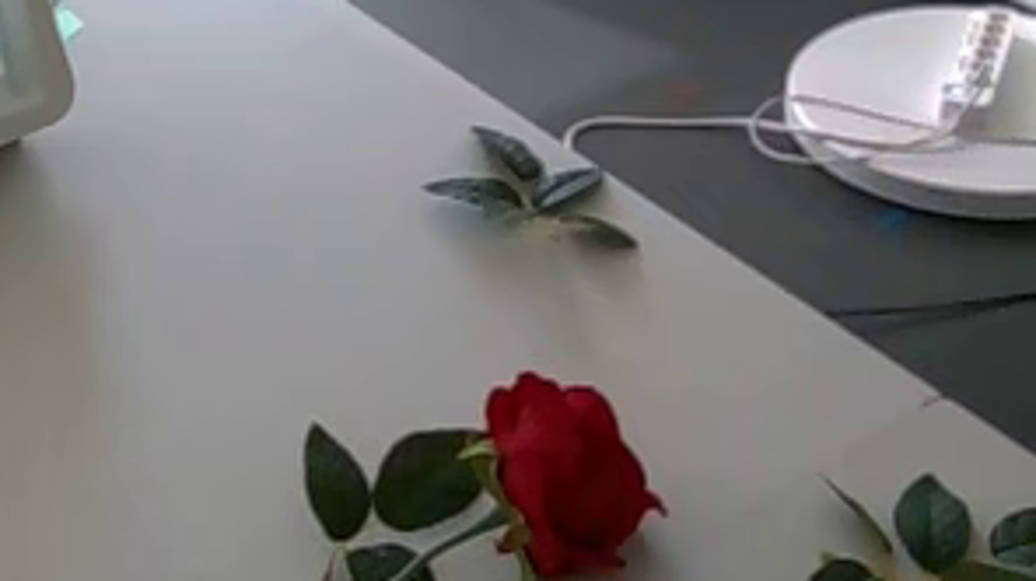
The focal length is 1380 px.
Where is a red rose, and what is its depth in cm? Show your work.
Position in the image: (579, 495)
Edges: (518, 378), (612, 566)
Size in pixels = √((612 − 518)² + (566 − 378)²) = 210 px
Real size ≈ 9.0 cm
Depth = focal length × real size ÷ size in pixels = 1380 × 9.0 ÷ 210 = 59.1 cm
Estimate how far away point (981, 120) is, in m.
2.025
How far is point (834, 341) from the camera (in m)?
0.696
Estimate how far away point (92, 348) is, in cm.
74.7
